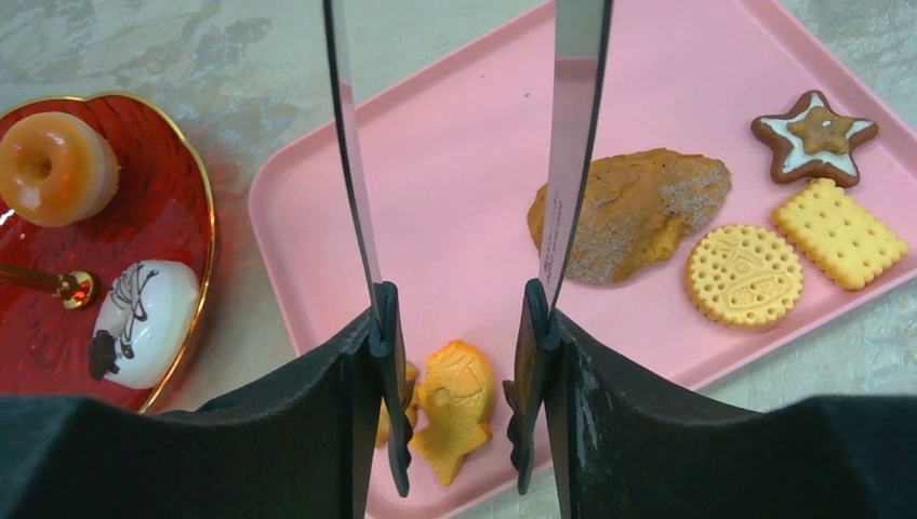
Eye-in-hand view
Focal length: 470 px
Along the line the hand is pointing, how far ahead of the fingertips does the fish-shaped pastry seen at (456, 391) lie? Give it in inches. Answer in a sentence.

For the fingertips to be even with the fish-shaped pastry seen at (456, 391), the arm must advance 0.3 in.

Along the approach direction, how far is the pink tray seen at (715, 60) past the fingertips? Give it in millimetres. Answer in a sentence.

Depth-wise, along the approach, the pink tray seen at (715, 60) lies in front of the fingers by 162 mm.

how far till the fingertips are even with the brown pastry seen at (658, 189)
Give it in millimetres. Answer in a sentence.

The brown pastry seen at (658, 189) lies ahead of the gripper tips, along the gripper axis, by 82 mm.

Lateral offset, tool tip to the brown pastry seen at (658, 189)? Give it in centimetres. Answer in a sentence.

Laterally, the brown pastry seen at (658, 189) lies away from the gripper tips by 9.0 cm to the right.

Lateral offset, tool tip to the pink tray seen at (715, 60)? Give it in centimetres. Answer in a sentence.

For the fingers to line up with the pink tray seen at (715, 60), the hand should shift 13.5 cm to the right.

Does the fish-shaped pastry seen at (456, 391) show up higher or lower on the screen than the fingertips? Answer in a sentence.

The fish-shaped pastry seen at (456, 391) is lower in the picture.

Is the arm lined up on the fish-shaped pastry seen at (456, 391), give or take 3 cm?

No.

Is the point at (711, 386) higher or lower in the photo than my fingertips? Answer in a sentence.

The point at (711, 386) is lower in the photo.

